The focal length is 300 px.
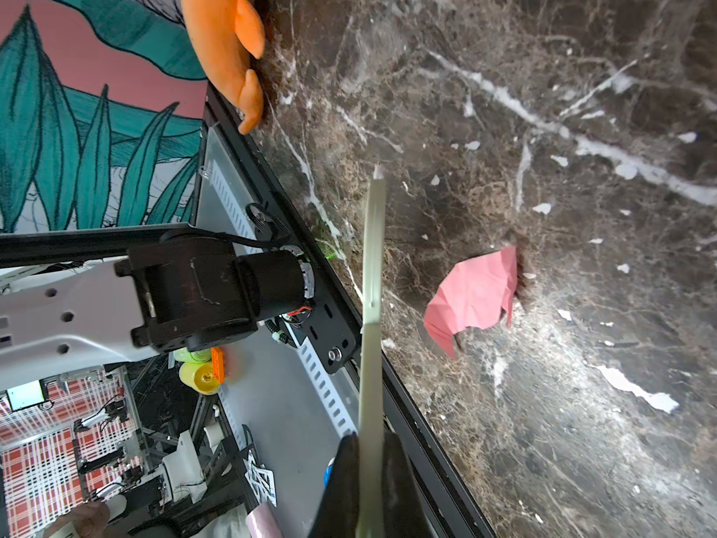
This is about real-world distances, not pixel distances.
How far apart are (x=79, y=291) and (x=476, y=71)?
276mm

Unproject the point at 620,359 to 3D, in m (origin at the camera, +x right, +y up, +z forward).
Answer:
(0.130, -0.042, 0.145)

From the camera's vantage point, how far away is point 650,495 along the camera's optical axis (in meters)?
0.142

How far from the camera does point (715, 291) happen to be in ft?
0.392

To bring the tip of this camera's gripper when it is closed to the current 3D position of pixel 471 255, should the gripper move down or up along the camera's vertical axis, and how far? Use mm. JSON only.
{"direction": "up", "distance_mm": 62}

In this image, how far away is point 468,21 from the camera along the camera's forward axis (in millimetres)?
178

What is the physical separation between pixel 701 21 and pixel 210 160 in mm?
513

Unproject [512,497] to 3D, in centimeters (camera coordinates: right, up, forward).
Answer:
(10.4, -14.4, 19.6)

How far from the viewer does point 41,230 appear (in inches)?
18.78

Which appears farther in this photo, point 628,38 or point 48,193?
point 48,193

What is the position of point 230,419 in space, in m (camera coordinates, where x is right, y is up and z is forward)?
(-0.259, -0.287, 0.612)

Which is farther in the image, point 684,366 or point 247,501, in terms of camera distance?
point 247,501

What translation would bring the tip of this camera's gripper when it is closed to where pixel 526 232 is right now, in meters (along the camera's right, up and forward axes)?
(0.094, 0.073, 0.077)

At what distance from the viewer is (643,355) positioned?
0.453ft

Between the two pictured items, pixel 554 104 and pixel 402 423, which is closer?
pixel 554 104

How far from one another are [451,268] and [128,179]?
52.4 centimetres

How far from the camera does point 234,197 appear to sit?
434 millimetres

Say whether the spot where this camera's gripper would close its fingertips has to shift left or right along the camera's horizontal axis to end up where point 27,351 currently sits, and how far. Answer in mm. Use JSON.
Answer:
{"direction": "left", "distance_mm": 200}

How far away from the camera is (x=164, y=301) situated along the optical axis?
216mm

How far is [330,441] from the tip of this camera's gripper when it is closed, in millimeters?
289

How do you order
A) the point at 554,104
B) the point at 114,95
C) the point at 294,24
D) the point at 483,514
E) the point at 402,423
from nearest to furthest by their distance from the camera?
the point at 554,104, the point at 483,514, the point at 402,423, the point at 294,24, the point at 114,95

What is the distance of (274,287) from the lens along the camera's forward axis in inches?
10.99

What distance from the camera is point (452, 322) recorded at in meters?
0.210

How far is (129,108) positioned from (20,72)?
0.314 feet

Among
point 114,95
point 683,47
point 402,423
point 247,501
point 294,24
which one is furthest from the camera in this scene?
point 247,501

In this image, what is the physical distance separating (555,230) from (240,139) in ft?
1.258

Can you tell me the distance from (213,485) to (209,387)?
1.078 ft
